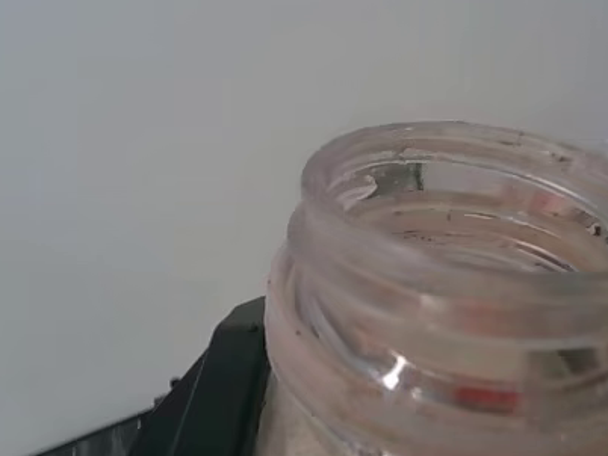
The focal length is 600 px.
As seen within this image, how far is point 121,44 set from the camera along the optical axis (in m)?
0.482

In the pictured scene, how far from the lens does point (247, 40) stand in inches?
20.31

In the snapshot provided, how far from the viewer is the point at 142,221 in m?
0.509

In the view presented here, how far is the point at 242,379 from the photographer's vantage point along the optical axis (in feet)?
0.232

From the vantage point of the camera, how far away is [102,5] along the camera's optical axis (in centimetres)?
47.3

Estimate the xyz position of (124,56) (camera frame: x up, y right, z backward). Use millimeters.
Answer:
(133, -138, -484)

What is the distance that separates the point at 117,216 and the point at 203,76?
0.135 m

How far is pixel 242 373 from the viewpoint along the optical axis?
71mm

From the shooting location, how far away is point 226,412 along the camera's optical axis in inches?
2.64

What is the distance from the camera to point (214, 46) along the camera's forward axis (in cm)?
50.7

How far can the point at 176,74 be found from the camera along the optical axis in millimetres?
501

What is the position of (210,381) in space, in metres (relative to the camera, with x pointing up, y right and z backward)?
(-0.018, -0.011, -0.072)

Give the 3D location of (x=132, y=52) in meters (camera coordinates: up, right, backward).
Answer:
(0.137, -0.133, -0.486)
